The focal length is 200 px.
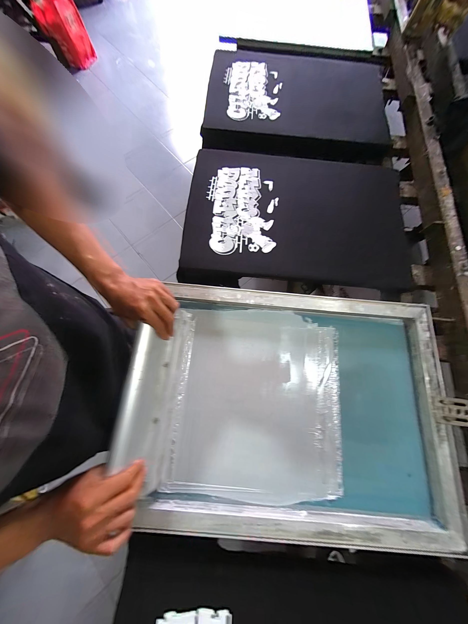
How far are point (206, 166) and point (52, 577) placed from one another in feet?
7.631

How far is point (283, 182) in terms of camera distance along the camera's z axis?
0.575 metres

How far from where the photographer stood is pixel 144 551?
1.201ft

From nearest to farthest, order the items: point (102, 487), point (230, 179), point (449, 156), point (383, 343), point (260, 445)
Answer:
1. point (102, 487)
2. point (260, 445)
3. point (383, 343)
4. point (230, 179)
5. point (449, 156)

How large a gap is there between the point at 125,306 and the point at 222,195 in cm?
42.7

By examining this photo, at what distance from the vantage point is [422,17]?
72.2cm

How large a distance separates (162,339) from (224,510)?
1.099 feet

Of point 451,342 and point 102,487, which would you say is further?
point 451,342

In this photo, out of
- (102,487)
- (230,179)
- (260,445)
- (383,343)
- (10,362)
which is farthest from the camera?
(230,179)

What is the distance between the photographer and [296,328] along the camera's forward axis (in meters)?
0.473

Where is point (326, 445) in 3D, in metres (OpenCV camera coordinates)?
(0.191, 0.277, 0.412)

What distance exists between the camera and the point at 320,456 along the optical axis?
40.5 cm

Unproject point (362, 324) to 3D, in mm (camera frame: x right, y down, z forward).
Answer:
(309, 29, 476)

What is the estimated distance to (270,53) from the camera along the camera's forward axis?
2.486ft

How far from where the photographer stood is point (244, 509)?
0.370 m

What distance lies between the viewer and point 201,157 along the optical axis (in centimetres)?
60.4

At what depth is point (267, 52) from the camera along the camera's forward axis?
762 millimetres

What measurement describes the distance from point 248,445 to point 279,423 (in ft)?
0.251

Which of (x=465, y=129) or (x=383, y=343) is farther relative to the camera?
(x=465, y=129)

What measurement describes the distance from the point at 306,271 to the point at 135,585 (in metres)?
0.702

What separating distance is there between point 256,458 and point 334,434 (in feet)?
0.568

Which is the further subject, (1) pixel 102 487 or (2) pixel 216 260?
(2) pixel 216 260

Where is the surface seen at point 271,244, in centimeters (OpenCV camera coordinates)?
(10.1, -17.9, 52.9)
